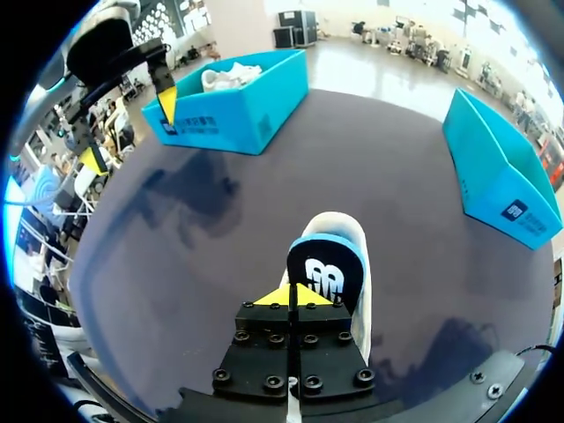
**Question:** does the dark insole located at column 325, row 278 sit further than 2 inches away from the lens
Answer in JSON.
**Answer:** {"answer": true}

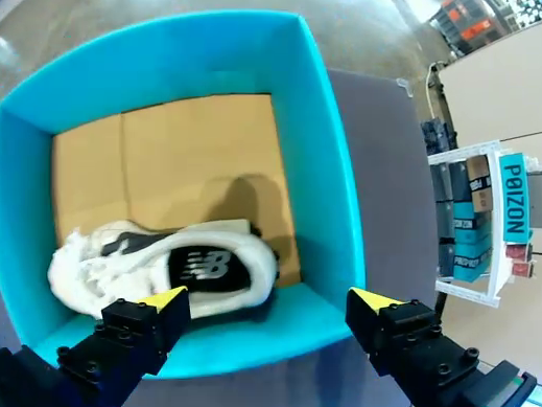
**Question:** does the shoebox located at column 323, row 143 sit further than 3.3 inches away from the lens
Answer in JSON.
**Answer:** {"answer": true}

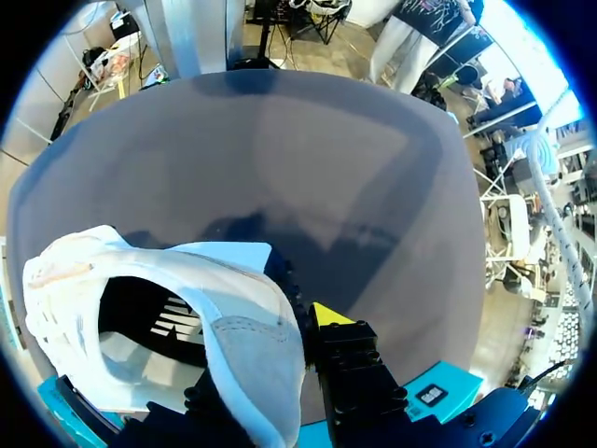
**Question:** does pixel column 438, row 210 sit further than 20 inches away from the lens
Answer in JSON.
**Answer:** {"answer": false}

